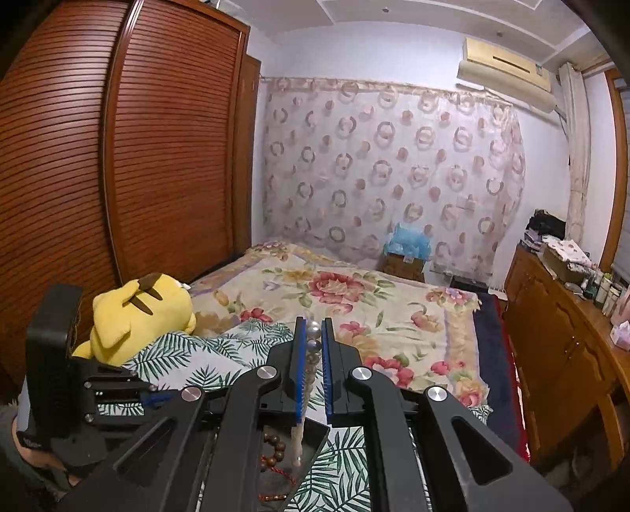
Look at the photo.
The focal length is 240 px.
Need the closer of pixel <251, 114> and the tray located at <319, 427> to the camera. the tray located at <319, 427>
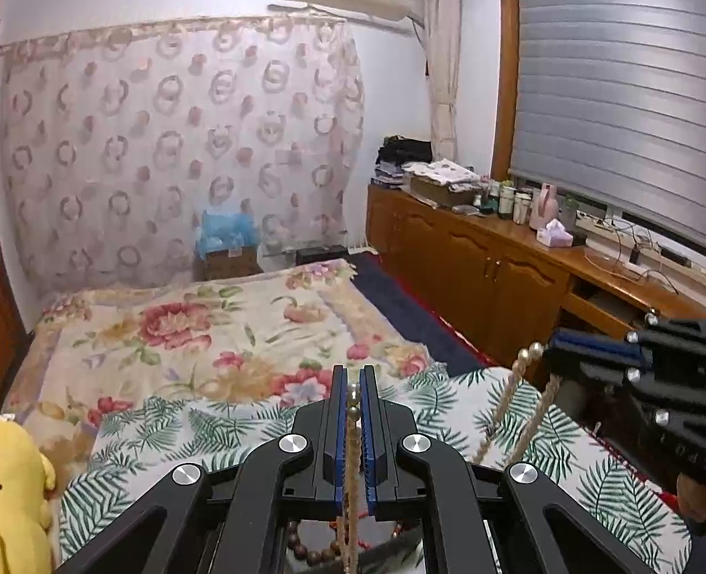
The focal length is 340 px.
Need the closer of the floral blanket located at <198, 341> and pixel <382, 168> to the camera. the floral blanket located at <198, 341>
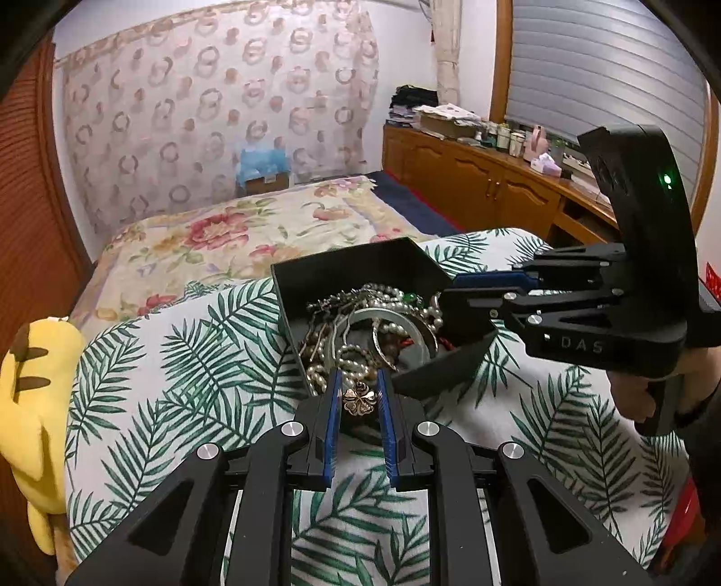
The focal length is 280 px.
Need the closer of pixel <557, 149> and pixel <576, 263> to the camera. pixel <576, 263>
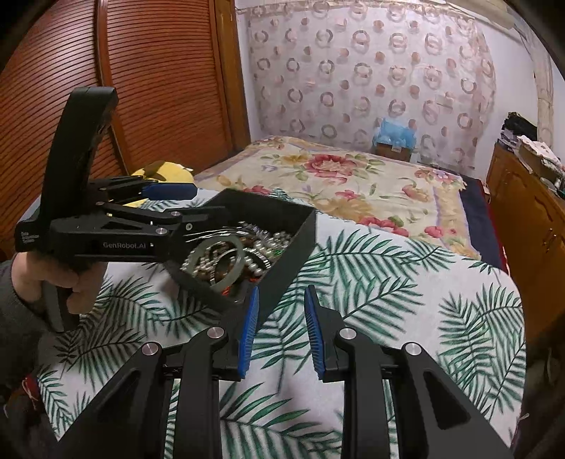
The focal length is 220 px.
Need the closer of the palm-leaf cloth located at <388, 300> and pixel <382, 191> to the camera. the palm-leaf cloth located at <388, 300>
